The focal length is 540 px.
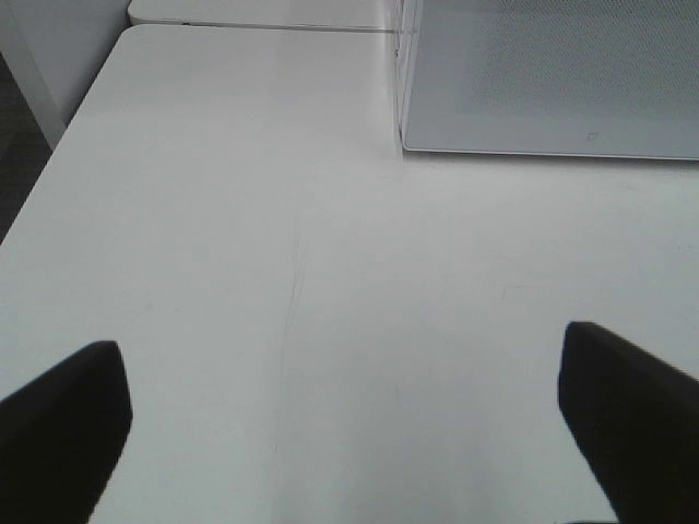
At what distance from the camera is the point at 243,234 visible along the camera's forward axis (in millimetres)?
472

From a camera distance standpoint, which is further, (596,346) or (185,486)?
(185,486)

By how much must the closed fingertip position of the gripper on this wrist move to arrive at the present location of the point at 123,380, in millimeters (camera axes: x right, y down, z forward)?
(-50, 0, 0)

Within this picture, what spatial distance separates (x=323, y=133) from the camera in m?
0.565

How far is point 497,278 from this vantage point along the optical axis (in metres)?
0.441

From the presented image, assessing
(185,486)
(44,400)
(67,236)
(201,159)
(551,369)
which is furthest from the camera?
(201,159)

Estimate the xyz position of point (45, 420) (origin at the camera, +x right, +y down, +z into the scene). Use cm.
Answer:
(-5.0, 3.0, 9.0)

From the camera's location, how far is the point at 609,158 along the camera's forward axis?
538 millimetres

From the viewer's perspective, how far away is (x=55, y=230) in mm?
473

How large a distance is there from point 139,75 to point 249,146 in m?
0.191

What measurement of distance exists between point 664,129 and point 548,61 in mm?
146

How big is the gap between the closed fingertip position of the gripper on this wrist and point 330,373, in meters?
0.271

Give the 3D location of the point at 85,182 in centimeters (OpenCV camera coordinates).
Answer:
(-24.8, -5.2, 51.4)

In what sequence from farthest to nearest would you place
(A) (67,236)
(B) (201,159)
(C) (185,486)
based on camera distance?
(B) (201,159) > (A) (67,236) > (C) (185,486)

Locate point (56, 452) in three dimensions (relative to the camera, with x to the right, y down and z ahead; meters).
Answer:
(-0.050, 0.037, 0.093)

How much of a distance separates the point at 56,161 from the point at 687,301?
0.577m

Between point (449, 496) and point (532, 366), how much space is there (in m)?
0.113

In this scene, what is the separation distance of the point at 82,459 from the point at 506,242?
41.2cm

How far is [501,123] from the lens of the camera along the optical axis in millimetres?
499

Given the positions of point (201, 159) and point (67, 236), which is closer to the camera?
point (67, 236)

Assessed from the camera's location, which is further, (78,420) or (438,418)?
(438,418)

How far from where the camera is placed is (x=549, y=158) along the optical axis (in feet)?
1.763

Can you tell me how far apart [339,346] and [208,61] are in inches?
16.61

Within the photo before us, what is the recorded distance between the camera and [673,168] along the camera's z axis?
0.529 m

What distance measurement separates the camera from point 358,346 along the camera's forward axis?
399mm

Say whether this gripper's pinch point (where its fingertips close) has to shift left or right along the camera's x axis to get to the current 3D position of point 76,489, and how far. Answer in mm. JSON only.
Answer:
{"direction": "left", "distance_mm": 50}

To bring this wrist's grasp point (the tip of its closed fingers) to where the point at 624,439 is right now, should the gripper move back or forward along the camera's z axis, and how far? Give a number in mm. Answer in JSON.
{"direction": "back", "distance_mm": 21}
